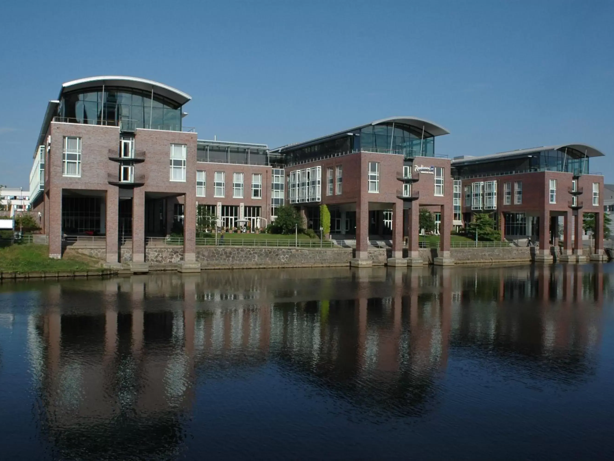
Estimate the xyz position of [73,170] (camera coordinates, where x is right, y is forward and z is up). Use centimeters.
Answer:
(-1782, 4302, 455)

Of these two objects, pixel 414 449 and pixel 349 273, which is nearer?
pixel 414 449

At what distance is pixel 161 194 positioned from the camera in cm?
4774

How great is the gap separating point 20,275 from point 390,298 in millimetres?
24938

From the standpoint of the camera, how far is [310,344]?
1988cm

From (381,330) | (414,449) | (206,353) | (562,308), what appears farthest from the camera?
(562,308)

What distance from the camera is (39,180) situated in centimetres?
6056

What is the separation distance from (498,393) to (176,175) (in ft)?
116

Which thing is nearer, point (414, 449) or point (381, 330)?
point (414, 449)

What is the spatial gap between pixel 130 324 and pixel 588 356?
16979 mm

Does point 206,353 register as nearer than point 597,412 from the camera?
No

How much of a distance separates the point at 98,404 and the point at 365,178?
44845mm

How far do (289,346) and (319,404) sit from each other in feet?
19.7

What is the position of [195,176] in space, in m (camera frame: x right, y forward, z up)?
(-8.98, 45.62, 4.31)

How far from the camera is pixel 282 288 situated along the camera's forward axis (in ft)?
119

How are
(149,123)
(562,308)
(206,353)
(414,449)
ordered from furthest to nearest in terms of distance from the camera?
(149,123)
(562,308)
(206,353)
(414,449)

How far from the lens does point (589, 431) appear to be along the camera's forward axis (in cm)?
1245

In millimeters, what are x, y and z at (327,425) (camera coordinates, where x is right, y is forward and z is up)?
(454, 12404, -4256)

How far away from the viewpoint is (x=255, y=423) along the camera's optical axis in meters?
12.4

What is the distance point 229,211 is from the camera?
72.0 m

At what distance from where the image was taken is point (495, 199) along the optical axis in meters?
76.4

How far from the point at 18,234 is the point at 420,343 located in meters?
36.3

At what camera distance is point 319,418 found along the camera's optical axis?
41.8ft
